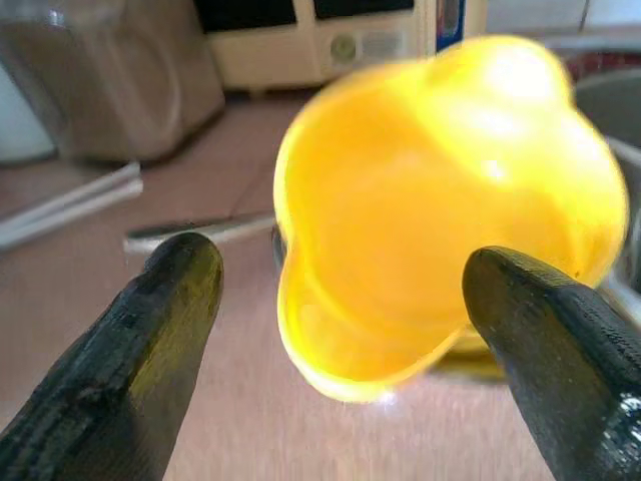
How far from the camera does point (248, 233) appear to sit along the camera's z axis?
22.9cm

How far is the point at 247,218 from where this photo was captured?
241 mm

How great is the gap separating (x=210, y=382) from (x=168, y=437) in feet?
0.312

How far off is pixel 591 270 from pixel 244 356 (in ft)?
0.419

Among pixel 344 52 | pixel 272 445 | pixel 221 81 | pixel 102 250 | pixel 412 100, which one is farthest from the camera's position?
pixel 221 81

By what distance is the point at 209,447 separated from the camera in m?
0.141

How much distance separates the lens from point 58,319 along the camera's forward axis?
0.204 meters

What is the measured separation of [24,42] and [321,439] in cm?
29.3

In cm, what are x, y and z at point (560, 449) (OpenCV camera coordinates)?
(4.1, 3.6, 6.8)

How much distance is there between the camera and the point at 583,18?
0.392 meters

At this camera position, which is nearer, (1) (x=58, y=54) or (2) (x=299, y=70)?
(1) (x=58, y=54)

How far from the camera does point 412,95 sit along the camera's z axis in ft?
0.523

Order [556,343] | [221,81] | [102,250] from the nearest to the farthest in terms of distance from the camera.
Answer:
[556,343] → [102,250] → [221,81]

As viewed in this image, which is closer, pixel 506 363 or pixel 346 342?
pixel 506 363

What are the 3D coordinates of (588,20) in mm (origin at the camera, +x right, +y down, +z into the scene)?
(259, -212, 392)

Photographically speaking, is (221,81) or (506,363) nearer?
(506,363)

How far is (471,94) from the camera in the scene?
0.158m

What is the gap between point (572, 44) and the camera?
1.165 ft

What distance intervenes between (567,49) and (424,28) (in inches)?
6.11

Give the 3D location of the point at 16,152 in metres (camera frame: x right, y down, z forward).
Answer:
(-0.266, -0.074, 0.349)

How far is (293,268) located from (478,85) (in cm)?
10.3

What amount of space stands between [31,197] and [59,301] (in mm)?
140

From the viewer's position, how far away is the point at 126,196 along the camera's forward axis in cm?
28.3
